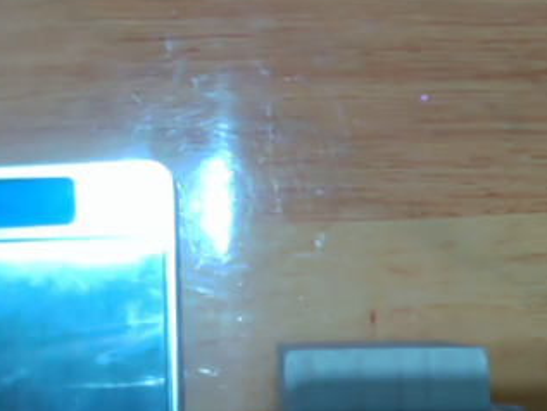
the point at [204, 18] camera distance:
11 in
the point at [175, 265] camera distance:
10 in
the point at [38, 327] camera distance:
9 in
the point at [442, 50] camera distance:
11 in
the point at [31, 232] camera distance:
10 in
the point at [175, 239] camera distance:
10 in
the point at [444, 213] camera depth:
10 in
